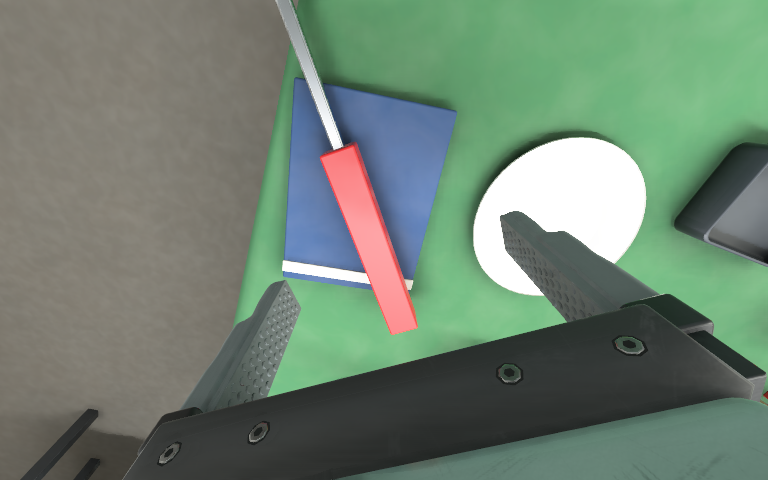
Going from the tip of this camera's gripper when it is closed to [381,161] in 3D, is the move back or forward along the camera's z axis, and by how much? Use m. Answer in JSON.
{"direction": "forward", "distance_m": 0.100}

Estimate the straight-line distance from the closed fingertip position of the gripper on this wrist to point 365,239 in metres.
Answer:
0.100

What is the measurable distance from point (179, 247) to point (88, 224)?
32.5 cm

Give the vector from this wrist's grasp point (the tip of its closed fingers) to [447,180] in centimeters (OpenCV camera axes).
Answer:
(5.4, -6.8, 12.5)

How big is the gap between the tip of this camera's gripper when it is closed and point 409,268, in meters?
0.146

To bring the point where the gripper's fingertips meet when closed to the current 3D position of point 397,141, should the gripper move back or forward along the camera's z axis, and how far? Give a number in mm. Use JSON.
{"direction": "forward", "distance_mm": 93}

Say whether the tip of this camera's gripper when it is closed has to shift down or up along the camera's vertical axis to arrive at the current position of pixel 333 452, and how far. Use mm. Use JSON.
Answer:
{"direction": "down", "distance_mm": 24}

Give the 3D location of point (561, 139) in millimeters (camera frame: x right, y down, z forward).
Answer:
(149, -84, 250)

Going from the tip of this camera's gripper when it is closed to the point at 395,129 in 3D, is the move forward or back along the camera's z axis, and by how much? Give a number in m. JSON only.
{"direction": "forward", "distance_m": 0.089}

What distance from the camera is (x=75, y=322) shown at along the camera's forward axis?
51.15 inches

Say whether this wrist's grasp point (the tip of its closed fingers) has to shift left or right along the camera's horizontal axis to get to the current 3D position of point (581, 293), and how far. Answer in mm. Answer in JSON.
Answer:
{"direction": "right", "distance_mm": 51}

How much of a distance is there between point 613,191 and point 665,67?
102 millimetres

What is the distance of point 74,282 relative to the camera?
1216mm

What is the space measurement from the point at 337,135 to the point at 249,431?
20.6cm

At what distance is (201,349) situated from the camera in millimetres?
1374

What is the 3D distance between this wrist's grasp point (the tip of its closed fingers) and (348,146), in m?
0.111

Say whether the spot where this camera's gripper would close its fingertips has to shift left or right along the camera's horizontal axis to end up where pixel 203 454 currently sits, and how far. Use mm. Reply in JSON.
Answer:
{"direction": "left", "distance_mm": 41}

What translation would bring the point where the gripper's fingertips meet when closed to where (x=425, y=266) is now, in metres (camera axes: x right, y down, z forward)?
(0.039, 0.015, 0.163)

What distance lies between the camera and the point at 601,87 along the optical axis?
9.74 inches

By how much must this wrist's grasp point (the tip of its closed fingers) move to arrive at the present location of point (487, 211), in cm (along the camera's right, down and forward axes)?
(9.1, -3.9, 12.5)
